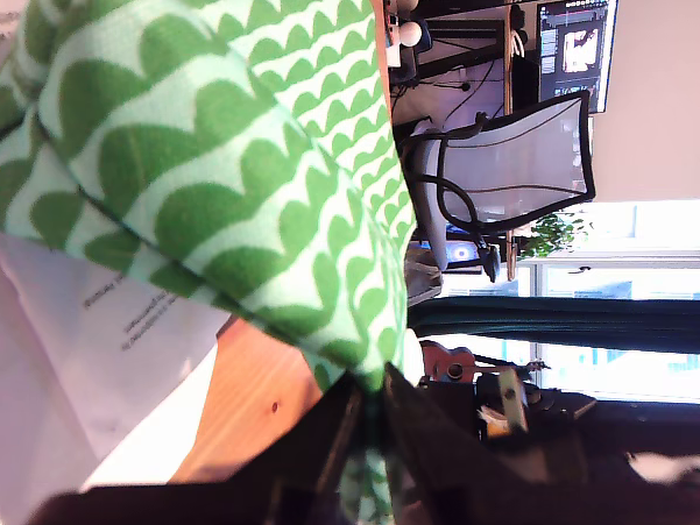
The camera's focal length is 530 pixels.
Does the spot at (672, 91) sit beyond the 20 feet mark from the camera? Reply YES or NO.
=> NO
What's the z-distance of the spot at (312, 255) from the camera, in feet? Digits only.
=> 0.4
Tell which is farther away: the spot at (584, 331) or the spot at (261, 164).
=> spot at (584, 331)
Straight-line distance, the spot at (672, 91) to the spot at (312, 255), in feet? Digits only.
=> 11.1
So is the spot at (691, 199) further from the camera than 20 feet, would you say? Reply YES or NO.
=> NO
